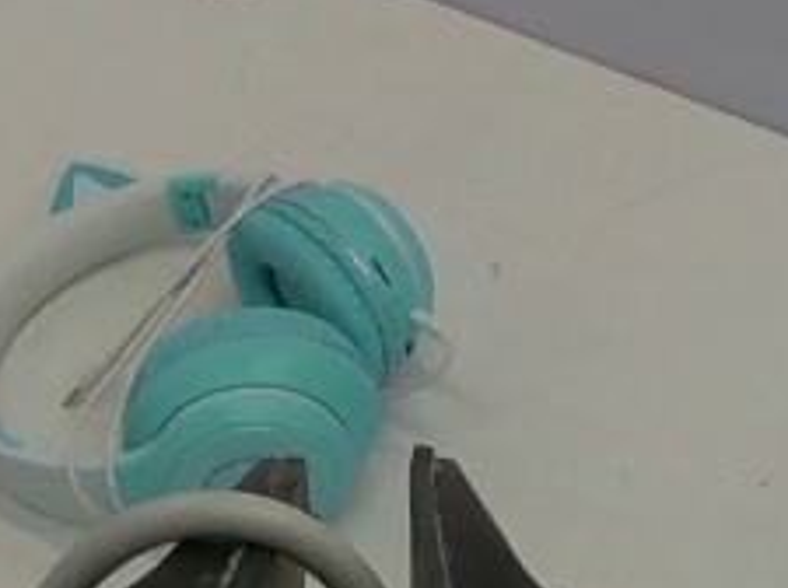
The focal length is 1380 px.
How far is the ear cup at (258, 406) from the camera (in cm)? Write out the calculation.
Real size: about 8.4 cm
Endpoints: (132, 393), (380, 419)
Size in pixels = sqrt((380 - 132)^2 + (419 - 393)^2) = 249 px
Distance = focal length * real size / size in pixels = 1380 * 8.4 / 249 = 46.6 cm
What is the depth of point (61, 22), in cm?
72.9
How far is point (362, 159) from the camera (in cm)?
65.5
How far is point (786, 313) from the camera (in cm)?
59.0
